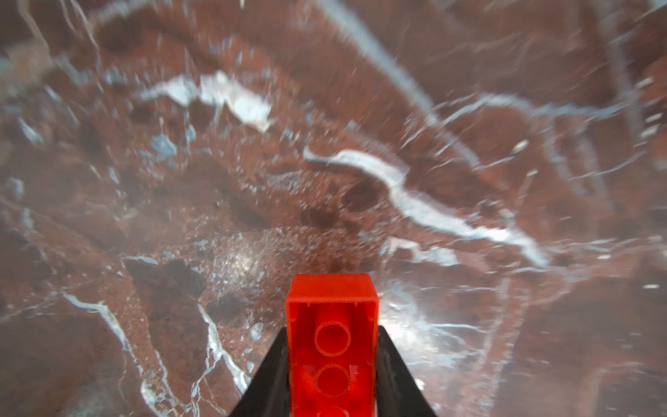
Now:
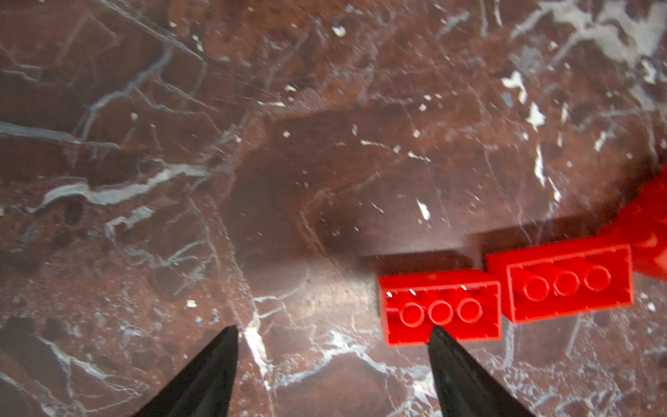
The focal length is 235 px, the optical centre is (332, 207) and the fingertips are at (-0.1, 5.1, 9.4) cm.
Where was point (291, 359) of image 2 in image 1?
out of view
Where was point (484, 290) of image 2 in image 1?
out of view
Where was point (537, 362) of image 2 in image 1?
out of view
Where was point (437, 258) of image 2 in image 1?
out of view
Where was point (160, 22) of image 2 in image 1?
[637, 65]
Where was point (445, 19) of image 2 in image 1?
out of view
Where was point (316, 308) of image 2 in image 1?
out of view
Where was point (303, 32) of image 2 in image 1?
out of view
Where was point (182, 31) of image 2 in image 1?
[651, 97]
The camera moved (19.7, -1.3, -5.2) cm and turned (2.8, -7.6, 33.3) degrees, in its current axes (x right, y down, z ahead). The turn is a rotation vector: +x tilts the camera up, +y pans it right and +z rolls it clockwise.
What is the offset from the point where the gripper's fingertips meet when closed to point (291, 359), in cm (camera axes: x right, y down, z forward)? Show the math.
Same point in image 1: out of view, so can't triangulate
Estimated depth: about 16.2 cm
Right of the camera: about -2.8 cm
Down from the camera: about 9.8 cm
Offset = (right, down, depth) - fingertips = (-2.8, 9.8, 16.2) - (-0.1, 5.1, 9.4) = (-2.7, 4.7, 6.8) cm
Would closing now pinch that exact spot? no
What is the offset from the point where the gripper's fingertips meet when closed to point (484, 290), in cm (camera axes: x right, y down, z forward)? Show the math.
Same point in image 1: out of view, so can't triangulate
Estimated depth: about 13.1 cm
Right of the camera: about 8.5 cm
Down from the camera: about 4.4 cm
Offset = (right, down, depth) - fingertips = (8.5, 4.4, 13.1) - (-0.1, 5.1, 9.4) = (8.6, -0.7, 3.7) cm
Would closing now pinch that exact spot? no
